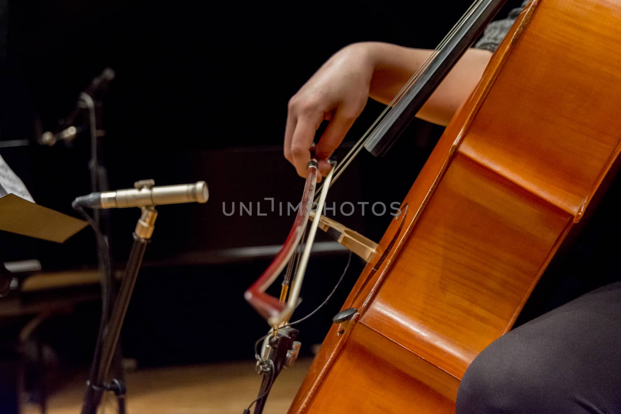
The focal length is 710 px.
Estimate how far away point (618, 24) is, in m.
0.97
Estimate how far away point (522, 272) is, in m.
0.98
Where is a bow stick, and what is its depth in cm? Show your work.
Position in the image: (286, 254)
Opposite edges: (268, 323), (332, 161)
Apparent span = sqrt((332 - 268)^2 + (323 - 161)^2) = 174 px
True span: about 16.4 cm
Distance from the camera = focal length * true span / apparent span = 710 * 16.4 / 174 = 66.9 cm
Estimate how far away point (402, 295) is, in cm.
97.4
